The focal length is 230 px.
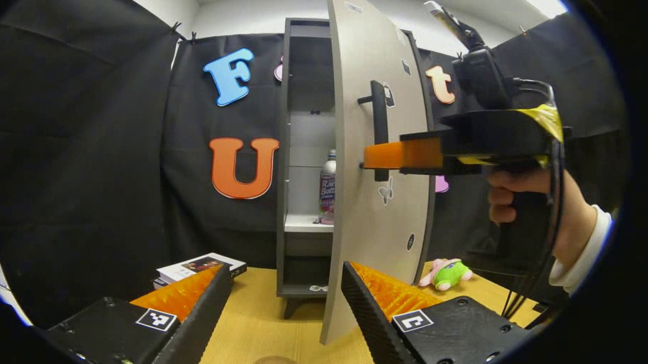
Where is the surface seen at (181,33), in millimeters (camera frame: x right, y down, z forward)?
(-771, -945, 817)

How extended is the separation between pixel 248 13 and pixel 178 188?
1.580 m

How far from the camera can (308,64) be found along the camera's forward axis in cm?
72.7

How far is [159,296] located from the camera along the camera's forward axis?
82 millimetres

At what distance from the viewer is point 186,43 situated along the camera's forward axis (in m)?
0.839

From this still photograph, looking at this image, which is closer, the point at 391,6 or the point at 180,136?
the point at 180,136

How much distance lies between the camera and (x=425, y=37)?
3.967 ft

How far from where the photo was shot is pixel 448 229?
3.318 feet

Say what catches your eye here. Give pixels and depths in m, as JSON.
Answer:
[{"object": "door handle", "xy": [380, 122], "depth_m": 0.267}, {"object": "cabinet", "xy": [295, 143], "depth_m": 0.737}, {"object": "tabletop", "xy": [253, 334], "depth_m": 0.441}]

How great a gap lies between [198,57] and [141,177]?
75.2 centimetres

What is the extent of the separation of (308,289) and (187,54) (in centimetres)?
129.2

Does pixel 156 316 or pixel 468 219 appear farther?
pixel 468 219

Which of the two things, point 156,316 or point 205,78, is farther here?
point 205,78

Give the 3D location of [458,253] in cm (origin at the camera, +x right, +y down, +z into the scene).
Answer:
(74.0, 44.8, 102.5)

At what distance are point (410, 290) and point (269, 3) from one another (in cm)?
208.8

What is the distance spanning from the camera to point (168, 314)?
0.065 m

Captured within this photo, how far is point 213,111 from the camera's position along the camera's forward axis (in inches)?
35.27

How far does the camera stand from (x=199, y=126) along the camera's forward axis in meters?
0.874
